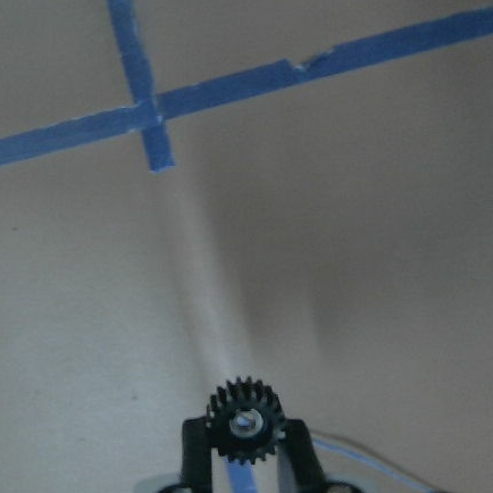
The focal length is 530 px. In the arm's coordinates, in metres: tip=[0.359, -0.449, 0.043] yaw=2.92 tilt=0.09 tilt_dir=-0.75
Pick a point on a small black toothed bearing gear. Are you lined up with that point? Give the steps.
Small black toothed bearing gear: pixel (245, 420)
Spot straight below the gripper: (243, 452)
Gap right in the picture ≈ 0.001 m
Gap up in the picture ≈ 0.014 m
Picture right, in the arm's axes = (cos(yaw), sin(yaw)) = (cos(2.92), sin(2.92)) = (-0.976, 0.220)
Picture up, in the arm's axes = (-sin(yaw), cos(yaw)) = (-0.220, -0.976)
Move = gap right * picture right + gap up * picture up = 0.001 * (-0.976, 0.220) + 0.014 * (-0.220, -0.976) = (-0.004, -0.013) m
Target = tip + move = (0.359, -0.449) + (-0.004, -0.013) = (0.355, -0.462) m
Length of the move = sqrt((-0.004)^2 + (-0.013)^2) = 0.014 m
Lined up (within 0.02 m)? 0.014 < 0.02, so yes
